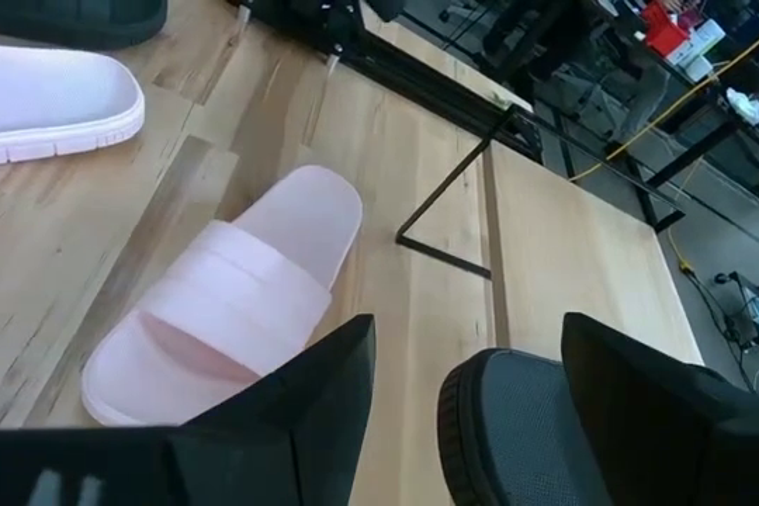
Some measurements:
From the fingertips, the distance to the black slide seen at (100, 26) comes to 43 cm.
